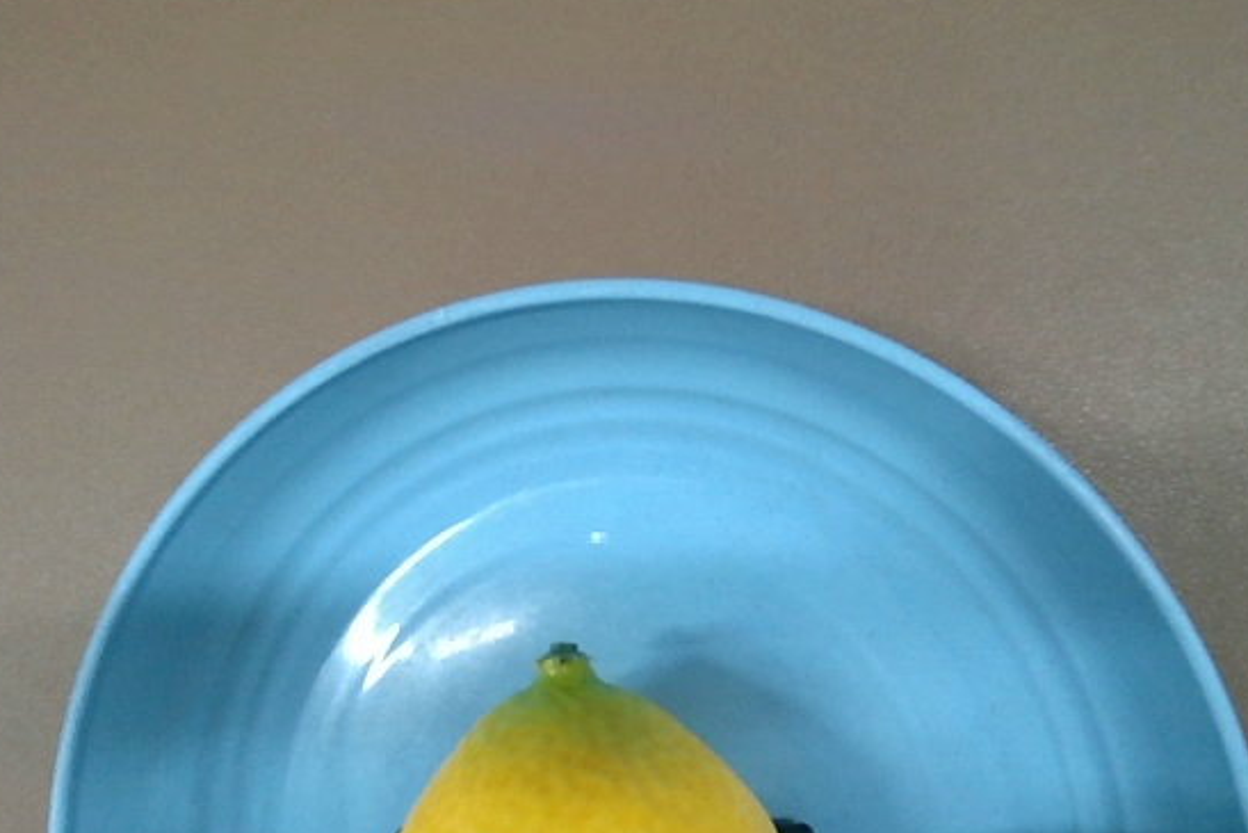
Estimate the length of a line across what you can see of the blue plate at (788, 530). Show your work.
True size ≈ 17.9 cm
Edges: (105, 609), (1228, 700)
Size in the image = √((1228 - 105)² + (700 - 609)²) = 1127 px
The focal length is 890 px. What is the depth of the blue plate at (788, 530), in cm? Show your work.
Depth = focal length × true size / size in the image = 890 × 17.9 / 1127 = 14.1 cm
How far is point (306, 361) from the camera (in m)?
0.175
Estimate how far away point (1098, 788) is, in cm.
13.6
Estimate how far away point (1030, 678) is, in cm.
14.0
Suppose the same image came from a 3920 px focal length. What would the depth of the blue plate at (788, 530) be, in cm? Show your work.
Depth = focal length × true size / size in the image = 3920 × 17.9 / 1127 = 62.3 cm
